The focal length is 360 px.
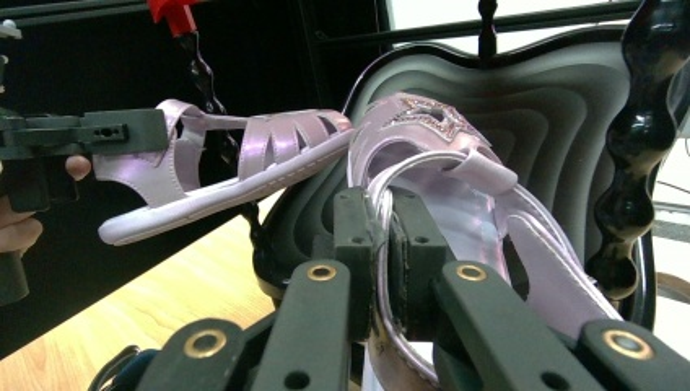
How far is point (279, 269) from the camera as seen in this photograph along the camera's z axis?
285 millimetres

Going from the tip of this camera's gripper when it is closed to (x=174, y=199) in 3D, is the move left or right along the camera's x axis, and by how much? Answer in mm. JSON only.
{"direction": "left", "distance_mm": 112}

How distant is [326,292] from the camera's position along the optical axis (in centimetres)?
6.5

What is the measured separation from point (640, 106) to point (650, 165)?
0.02m

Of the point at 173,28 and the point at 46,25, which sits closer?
the point at 173,28

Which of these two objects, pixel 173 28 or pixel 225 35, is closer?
pixel 173 28

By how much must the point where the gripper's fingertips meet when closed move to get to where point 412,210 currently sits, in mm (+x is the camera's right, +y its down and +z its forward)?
(9, -2, -21)

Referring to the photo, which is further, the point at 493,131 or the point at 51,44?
the point at 51,44

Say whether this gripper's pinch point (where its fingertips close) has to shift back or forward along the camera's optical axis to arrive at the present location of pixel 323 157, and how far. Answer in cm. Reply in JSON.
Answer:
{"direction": "forward", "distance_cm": 10.9}

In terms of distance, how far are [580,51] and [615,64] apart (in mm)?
31

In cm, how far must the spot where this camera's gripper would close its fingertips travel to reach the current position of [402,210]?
2.2

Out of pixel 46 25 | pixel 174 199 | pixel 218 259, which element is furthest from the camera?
pixel 46 25

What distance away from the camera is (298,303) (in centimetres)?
6.3

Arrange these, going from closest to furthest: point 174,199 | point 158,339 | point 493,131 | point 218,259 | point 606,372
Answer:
point 606,372 → point 174,199 → point 493,131 → point 158,339 → point 218,259

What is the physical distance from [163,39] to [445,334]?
1187 millimetres

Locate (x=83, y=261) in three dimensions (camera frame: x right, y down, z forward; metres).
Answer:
(-0.725, 0.186, 0.978)

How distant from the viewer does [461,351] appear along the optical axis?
64 mm

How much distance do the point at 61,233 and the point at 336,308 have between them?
1.15 m

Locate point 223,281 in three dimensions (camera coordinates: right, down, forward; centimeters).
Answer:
(-15.7, 11.2, 46.0)

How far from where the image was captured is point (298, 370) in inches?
1.92

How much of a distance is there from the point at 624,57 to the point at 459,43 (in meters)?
1.09

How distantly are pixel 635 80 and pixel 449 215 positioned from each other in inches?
2.81

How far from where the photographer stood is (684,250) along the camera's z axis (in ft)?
1.18

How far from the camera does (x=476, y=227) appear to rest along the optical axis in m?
0.14

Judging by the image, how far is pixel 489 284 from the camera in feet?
0.22

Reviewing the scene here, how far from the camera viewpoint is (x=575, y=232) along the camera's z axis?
213 millimetres

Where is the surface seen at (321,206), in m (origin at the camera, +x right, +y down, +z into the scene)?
(-0.021, 0.010, 0.325)
